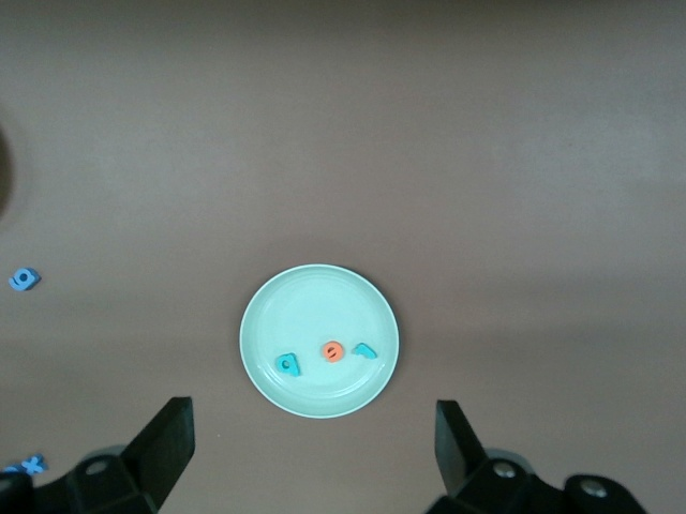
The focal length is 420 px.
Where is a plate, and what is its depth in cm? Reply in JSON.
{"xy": [319, 342], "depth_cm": 53.3}
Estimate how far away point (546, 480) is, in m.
0.547
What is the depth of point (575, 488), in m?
0.096
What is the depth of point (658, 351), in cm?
51.9
